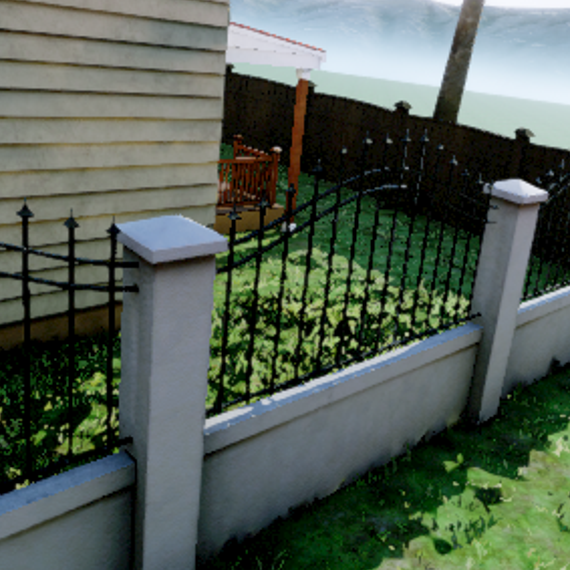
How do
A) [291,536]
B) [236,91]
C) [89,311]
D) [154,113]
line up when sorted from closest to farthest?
[291,536] → [154,113] → [89,311] → [236,91]

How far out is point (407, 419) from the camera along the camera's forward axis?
562 centimetres

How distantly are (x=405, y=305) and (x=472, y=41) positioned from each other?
22.4ft

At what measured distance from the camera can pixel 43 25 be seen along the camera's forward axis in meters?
5.97

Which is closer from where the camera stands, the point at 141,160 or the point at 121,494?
the point at 121,494

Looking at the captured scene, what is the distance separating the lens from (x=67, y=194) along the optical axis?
6708 millimetres

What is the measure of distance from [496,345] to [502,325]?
20 cm

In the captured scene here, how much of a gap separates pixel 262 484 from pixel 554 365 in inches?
164

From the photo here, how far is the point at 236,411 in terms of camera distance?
4418 mm

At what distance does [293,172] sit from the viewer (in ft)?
36.2

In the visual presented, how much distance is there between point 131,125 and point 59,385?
102 inches

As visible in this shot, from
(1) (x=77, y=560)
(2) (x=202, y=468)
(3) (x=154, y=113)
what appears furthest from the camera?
(3) (x=154, y=113)

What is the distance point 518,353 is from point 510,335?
0.63m

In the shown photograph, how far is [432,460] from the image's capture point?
5695 millimetres

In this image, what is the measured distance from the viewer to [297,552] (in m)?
4.70

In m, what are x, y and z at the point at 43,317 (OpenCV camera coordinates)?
(-2.35, 0.27, 7.06)

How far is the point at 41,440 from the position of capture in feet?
18.8

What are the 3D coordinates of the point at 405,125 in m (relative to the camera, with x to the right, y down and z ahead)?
(2.62, -3.43, 13.28)

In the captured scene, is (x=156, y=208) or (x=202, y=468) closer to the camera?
(x=202, y=468)

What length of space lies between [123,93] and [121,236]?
3.60 metres

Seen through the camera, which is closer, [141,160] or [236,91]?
[141,160]

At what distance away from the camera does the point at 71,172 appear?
6641 mm

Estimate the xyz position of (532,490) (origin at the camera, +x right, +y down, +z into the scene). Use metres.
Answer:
(2.11, 1.72, 5.36)
